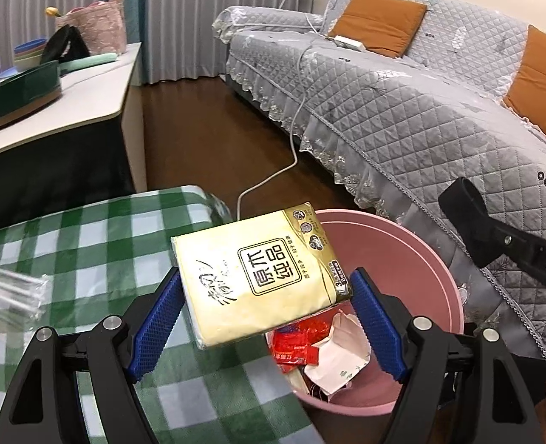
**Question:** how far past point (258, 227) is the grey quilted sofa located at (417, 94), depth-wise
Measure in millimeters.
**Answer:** 312 millimetres

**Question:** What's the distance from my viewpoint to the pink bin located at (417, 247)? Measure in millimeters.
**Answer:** 304 millimetres

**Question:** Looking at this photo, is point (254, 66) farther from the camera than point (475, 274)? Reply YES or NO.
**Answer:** YES

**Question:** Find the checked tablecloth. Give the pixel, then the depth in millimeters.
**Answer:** (107, 239), 214 millimetres

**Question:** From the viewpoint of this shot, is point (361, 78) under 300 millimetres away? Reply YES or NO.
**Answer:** NO

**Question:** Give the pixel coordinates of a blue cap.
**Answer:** not in the image

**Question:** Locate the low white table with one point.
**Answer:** (69, 94)

